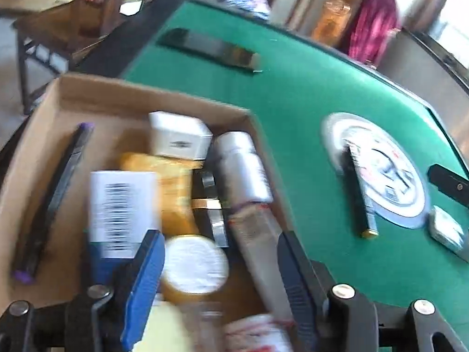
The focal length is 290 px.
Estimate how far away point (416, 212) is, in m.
0.333
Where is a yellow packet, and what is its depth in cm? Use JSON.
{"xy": [173, 191], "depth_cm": 18.9}
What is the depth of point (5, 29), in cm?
149.5
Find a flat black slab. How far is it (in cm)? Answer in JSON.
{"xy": [210, 47], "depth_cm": 42.7}
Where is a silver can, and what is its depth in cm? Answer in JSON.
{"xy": [244, 168], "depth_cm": 23.1}
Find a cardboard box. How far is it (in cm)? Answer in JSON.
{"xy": [71, 98], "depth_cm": 23.0}
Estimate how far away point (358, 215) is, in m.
0.288
